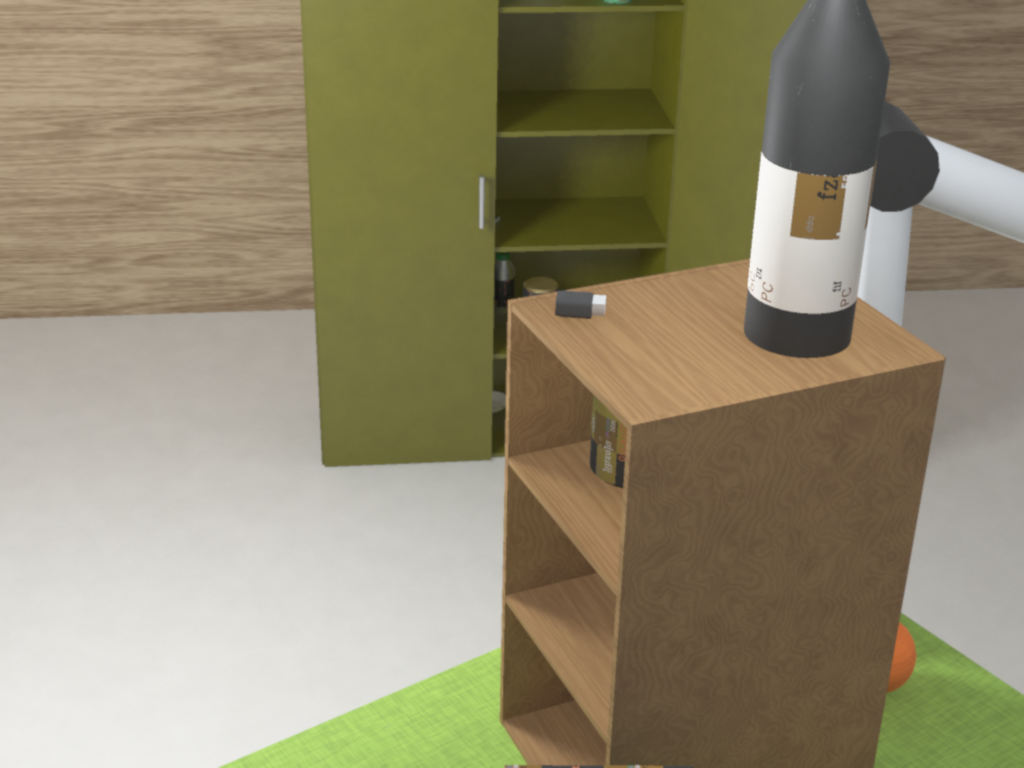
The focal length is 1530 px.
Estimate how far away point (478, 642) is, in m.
2.724
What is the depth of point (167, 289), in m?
3.825
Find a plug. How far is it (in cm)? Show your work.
Location: (579, 304)
Endpoints: (555, 303), (605, 306)
Size in pixels = √((605 − 555)² + (306 − 303)²) = 50 px
True size ≈ 4.2 cm
Depth = focal length × true size ÷ size in pixels = 1530 × 4.2 ÷ 50 = 128.5 cm
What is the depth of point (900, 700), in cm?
157.1
